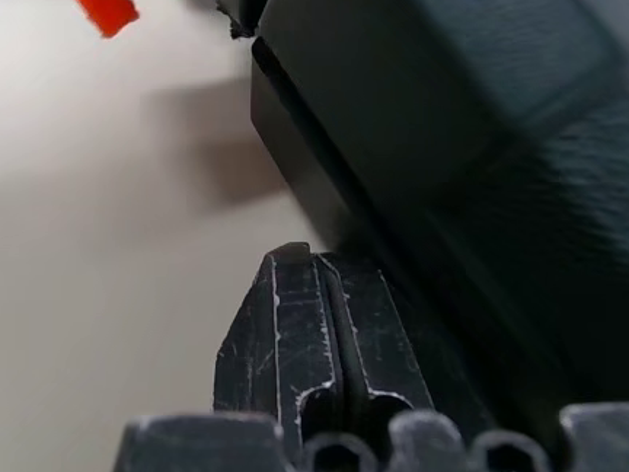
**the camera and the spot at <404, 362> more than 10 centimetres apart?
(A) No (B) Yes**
(A) No

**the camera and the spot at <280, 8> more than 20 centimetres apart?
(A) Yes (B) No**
(B) No

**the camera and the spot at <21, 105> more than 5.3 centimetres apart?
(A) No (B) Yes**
(B) Yes

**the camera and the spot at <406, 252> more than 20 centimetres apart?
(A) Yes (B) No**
(B) No

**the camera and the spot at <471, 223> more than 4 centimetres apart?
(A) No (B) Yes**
(B) Yes

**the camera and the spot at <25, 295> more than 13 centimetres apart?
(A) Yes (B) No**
(B) No

